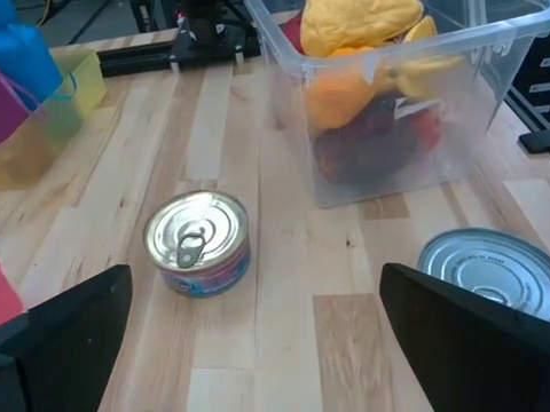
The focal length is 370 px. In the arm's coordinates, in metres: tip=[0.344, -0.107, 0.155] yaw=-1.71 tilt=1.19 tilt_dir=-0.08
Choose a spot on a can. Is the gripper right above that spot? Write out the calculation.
Can: pixel (195, 234)
Going straight down, the gripper lands: below the image
Error right in the image ≈ -0.057 m
Error up in the image ≈ 0.139 m
Image right, in the arm's axes = (cos(yaw), sin(yaw)) = (cos(-1.71), sin(-1.71)) = (-0.139, -0.990)
Image up, in the arm's axes = (-sin(yaw), cos(yaw)) = (0.990, -0.139)
Move = error right · image right + error up · image up = -0.057 · (-0.139, -0.990) + 0.139 · (0.990, -0.139) = (0.146, 0.037) m
Goal = tip + move = (0.344, -0.107) + (0.146, 0.037) = (0.490, -0.070) m
Length of the move = √(0.146² + 0.037²) = 0.151 m
Lined up (within 0.02 m)? 0.151 ≥ 0.02, so no
